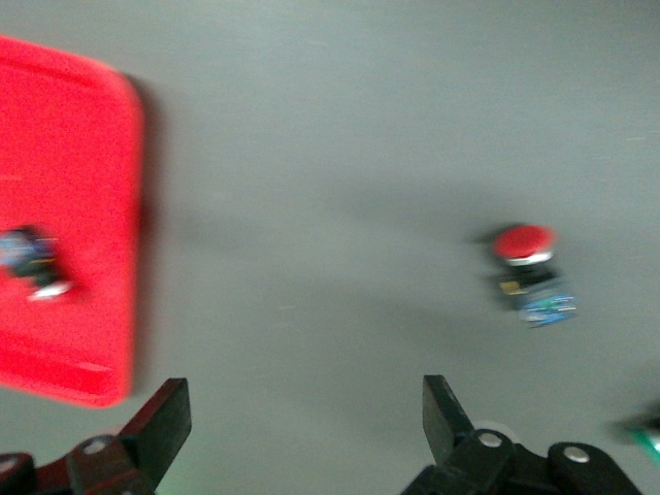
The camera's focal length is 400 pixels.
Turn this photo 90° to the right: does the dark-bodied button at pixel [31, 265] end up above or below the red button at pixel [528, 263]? Above
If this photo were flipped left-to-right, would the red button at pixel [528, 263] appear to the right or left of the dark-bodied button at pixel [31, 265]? Left
